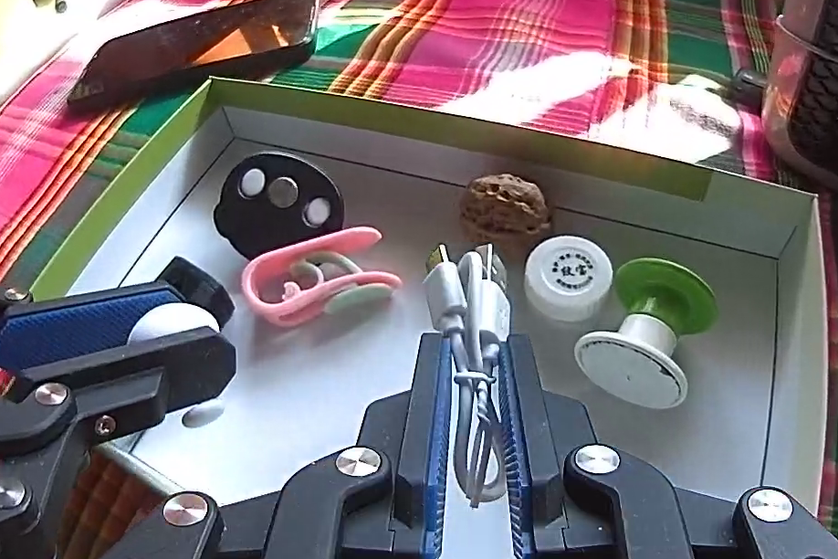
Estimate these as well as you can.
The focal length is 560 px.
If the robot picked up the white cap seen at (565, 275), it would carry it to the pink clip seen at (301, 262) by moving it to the left in the frame.
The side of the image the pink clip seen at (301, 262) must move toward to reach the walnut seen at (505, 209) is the right.
